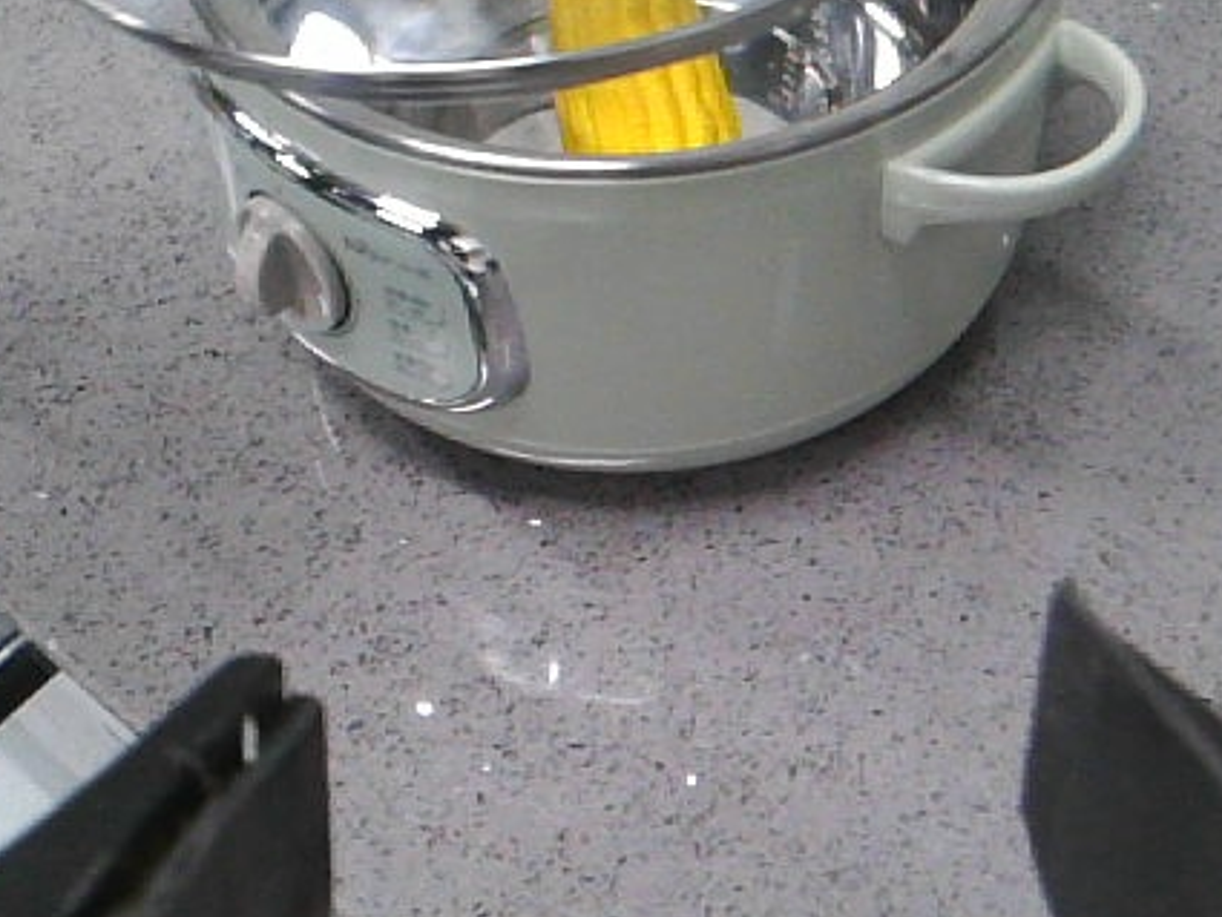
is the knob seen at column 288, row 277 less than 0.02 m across Nope.
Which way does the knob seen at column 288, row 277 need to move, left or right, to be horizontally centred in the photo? Right.
